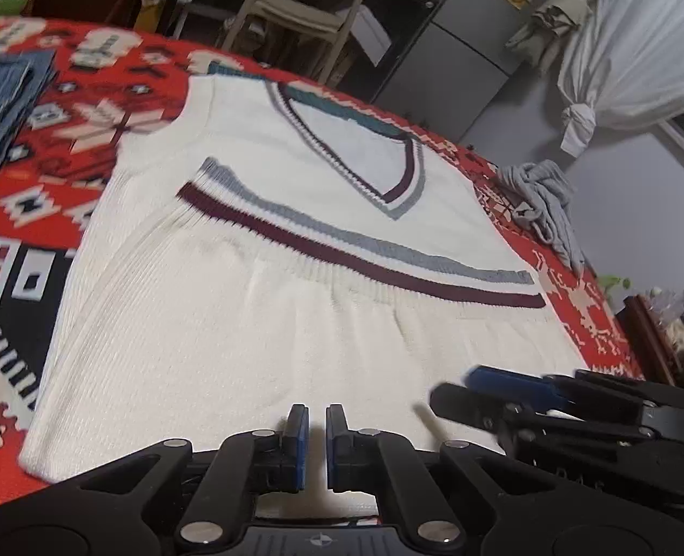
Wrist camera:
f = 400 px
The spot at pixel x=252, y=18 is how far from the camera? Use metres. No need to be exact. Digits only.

1.35

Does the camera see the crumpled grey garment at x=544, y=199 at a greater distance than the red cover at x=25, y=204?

Yep

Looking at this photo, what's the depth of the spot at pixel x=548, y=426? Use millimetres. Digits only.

122

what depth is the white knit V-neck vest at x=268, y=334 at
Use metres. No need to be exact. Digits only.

0.19

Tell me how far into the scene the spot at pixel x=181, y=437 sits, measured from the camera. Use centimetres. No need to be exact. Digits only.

14

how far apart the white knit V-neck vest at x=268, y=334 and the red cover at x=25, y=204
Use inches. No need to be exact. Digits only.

6

